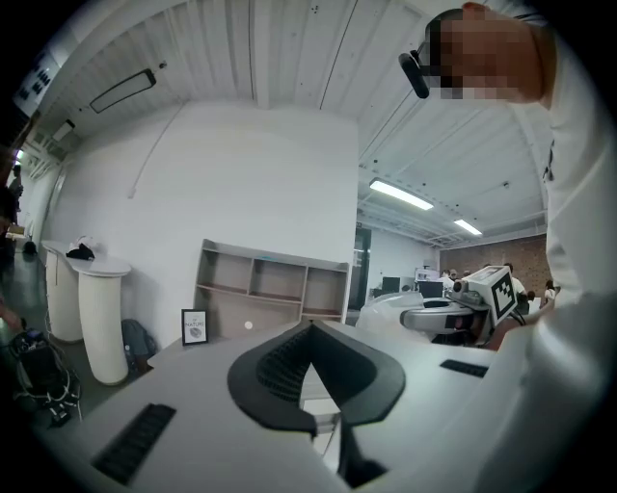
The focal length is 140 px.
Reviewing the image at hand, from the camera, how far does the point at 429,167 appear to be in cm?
165.9

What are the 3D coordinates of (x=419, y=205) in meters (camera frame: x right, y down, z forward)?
(1.801, -0.658, 1.968)

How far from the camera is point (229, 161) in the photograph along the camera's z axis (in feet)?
3.163

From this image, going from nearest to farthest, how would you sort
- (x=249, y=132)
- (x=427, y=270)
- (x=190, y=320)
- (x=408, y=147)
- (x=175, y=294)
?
(x=190, y=320), (x=175, y=294), (x=249, y=132), (x=408, y=147), (x=427, y=270)

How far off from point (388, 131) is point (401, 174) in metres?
0.912

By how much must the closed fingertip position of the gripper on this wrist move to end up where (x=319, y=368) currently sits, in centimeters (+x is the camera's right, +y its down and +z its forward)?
(0.0, 3.4, -2.4)

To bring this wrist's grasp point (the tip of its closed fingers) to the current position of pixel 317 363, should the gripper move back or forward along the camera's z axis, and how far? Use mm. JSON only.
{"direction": "back", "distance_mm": 21}

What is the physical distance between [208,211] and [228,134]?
0.745m

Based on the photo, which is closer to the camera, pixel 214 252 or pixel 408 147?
pixel 214 252

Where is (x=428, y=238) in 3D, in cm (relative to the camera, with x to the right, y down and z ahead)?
(393.8, -26.1, 397.0)

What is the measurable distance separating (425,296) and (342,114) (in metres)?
2.850

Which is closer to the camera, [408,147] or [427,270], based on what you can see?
[408,147]

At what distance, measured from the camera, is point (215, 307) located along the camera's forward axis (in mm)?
809

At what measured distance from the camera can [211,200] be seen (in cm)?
90.0

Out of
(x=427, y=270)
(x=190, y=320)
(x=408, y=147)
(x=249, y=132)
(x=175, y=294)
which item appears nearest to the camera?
(x=190, y=320)

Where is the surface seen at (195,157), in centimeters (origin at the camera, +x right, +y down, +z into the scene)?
(-93.1, -73.7, 91.3)

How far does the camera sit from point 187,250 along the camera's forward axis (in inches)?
32.44

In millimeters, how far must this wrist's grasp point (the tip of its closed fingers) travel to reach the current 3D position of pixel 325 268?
805

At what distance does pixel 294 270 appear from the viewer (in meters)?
0.939

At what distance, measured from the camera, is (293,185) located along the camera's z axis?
40.39 inches

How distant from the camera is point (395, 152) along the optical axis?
1612 millimetres

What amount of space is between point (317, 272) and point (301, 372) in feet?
2.888

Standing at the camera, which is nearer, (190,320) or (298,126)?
(190,320)

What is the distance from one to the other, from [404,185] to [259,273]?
2789 millimetres

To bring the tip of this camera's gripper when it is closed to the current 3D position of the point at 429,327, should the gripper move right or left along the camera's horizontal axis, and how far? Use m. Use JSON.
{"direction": "right", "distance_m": 0.161}

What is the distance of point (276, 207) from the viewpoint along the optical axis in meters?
0.979

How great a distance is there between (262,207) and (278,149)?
1.753 ft
